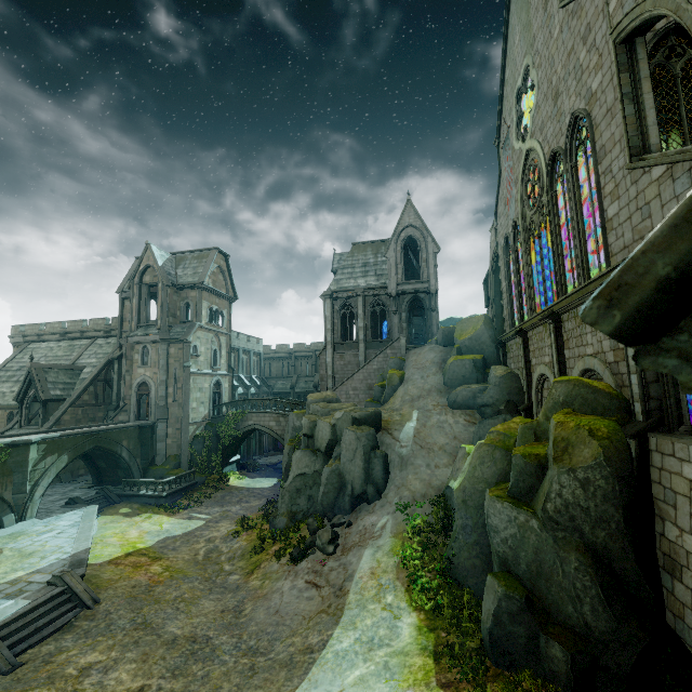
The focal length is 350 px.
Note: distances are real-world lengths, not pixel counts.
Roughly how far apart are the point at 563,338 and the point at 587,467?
26.7 ft

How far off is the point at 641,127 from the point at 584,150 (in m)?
3.24

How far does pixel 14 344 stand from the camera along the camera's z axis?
4069 centimetres

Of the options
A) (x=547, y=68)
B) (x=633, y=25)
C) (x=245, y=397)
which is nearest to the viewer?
(x=633, y=25)

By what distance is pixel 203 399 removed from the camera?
110ft

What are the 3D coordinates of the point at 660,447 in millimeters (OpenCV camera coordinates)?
(8114, 2611, 8938)

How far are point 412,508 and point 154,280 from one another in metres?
31.2

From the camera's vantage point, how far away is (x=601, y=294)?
65cm

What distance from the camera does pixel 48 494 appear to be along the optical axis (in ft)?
86.5

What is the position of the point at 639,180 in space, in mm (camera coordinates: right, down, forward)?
(8504, -4808, 10023)

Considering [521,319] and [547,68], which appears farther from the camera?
[521,319]

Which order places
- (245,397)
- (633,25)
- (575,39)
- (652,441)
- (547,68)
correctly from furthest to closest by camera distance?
(245,397) → (547,68) → (575,39) → (633,25) → (652,441)

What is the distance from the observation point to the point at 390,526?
15.6 m

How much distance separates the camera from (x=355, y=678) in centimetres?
978

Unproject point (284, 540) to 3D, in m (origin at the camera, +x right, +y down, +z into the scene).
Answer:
(-3.18, 10.11, 18.02)

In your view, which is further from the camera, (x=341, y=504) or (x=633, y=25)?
(x=341, y=504)

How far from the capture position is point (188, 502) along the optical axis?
26.7 metres

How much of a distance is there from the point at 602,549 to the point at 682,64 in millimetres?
14537

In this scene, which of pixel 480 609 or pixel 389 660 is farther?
pixel 480 609

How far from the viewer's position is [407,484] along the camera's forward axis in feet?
56.9

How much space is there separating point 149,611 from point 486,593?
1246cm

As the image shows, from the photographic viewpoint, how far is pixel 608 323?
0.63 meters

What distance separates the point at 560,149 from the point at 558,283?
5.68m
